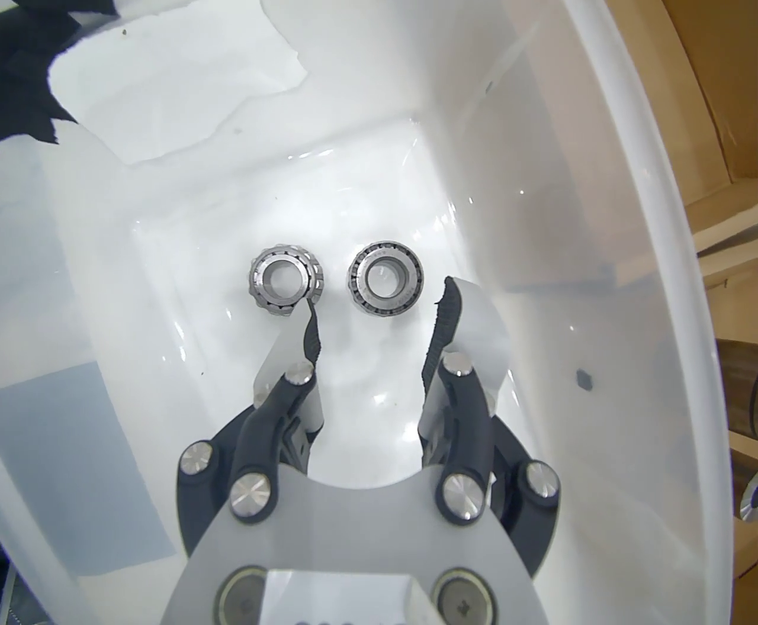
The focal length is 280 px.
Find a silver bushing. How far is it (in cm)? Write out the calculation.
Pixel: (277, 296)
Edges: (249, 279), (323, 279)
Size in pixels = 323 - 249 = 74 px
Actual size ≈ 3.6 cm
Distance = focal length · actual size / size in pixels = 280 · 3.6 / 74 = 13.6 cm
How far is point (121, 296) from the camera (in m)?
0.15
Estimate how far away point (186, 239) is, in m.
0.15
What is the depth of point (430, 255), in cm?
15.9
